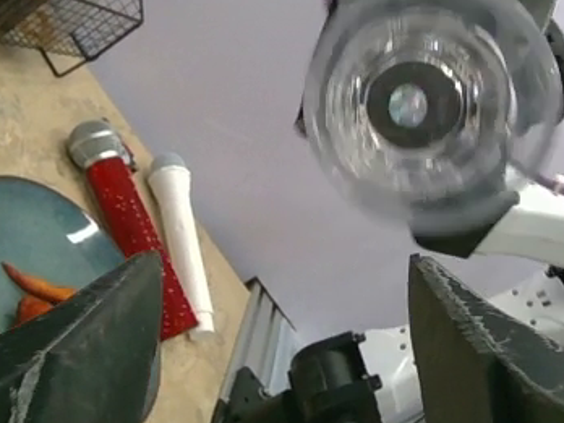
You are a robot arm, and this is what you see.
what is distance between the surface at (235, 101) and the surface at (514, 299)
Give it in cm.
42.5
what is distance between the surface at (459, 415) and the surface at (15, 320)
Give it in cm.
39.2
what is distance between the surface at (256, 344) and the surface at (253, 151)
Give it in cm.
24.3
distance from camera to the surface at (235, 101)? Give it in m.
0.807
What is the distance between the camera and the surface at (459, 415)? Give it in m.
0.100
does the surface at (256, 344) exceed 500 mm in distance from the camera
Yes
